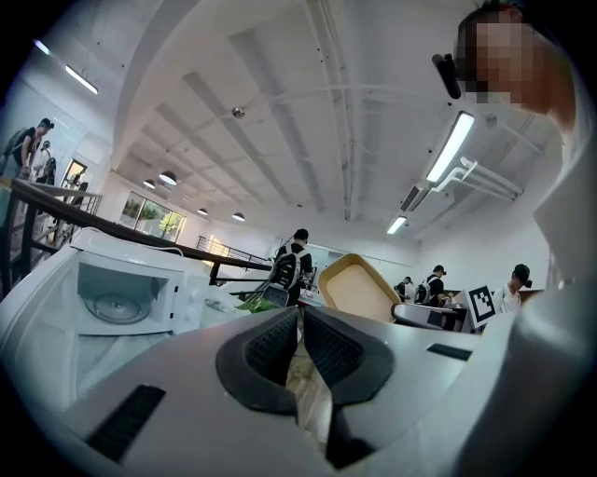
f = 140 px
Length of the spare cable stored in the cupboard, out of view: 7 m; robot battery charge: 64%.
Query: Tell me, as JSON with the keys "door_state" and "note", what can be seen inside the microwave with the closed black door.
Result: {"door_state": "open", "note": "The microwave is white rather than black, and its door is open; a round turntable can be seen inside."}
Query: I'd like to know which is nearer the camera: the point at (x=296, y=154) or the container at (x=359, y=290). Reply in plain English.
Result: Of the two, the point at (x=296, y=154) and the container at (x=359, y=290), the one nearest the camera is the container at (x=359, y=290).
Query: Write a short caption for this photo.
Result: Gripper's view of a busy white workroom
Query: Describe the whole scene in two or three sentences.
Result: A wide, fisheye view looks past dark gripper jaws into a bright white room with a ribbed ceiling and strip lights. An open white microwave stands on the left, a tan tray is tilted up near the middle, and several people, some wearing backpacks and caps, are spread around the room. A person with a pixelated face leans in at the upper right.
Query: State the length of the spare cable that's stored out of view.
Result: 7 m
